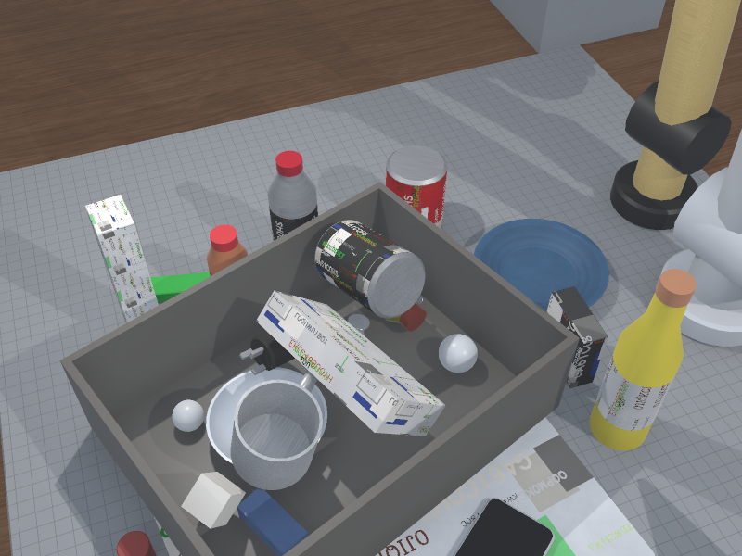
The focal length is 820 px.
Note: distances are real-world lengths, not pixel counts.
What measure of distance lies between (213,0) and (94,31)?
1.551ft

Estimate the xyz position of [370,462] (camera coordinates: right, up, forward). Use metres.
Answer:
(0.000, -0.189, 0.842)

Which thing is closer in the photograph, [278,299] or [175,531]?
[175,531]

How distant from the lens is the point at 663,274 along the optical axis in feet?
2.333

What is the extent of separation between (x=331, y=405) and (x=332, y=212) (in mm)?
213

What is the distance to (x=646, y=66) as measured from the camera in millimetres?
2921

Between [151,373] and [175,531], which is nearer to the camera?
[175,531]

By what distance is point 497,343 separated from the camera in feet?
2.988

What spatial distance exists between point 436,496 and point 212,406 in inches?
9.74

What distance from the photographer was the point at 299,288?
96.0 cm

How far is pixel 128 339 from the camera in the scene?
81.8 centimetres

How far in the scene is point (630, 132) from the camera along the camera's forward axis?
3.392ft

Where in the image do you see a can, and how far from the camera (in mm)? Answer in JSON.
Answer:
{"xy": [370, 268], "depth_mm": 834}

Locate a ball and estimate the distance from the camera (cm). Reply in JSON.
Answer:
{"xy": [457, 353], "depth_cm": 88.8}

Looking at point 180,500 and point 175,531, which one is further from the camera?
point 180,500

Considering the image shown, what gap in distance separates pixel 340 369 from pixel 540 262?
371 mm

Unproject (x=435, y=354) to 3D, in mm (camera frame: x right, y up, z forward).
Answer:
(73, -87, 934)

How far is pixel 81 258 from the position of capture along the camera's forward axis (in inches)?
40.99

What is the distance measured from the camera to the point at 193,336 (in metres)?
0.883
